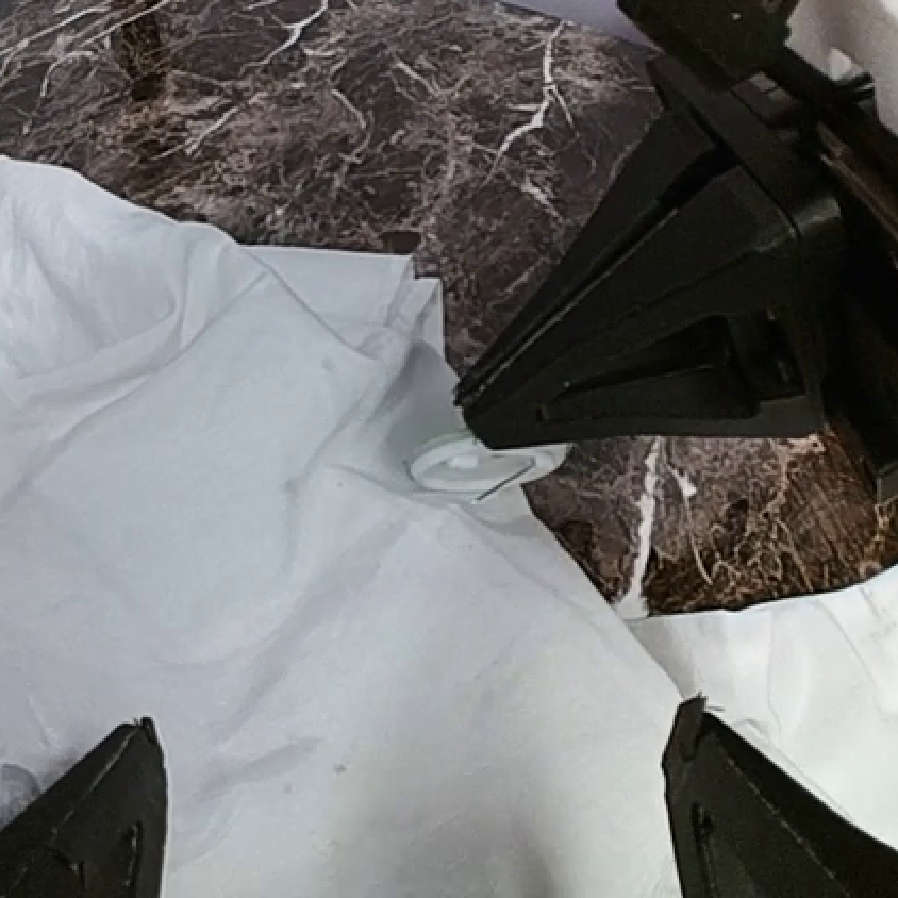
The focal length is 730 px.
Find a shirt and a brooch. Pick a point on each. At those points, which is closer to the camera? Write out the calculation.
Shirt: pixel (143, 537), depth ≈ 16.0 cm
Brooch: pixel (460, 467), depth ≈ 18.2 cm
Compare the depths: 16.0 < 18.2
Closer: shirt
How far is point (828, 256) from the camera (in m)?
0.107
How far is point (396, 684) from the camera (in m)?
0.147
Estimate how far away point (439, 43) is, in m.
0.427
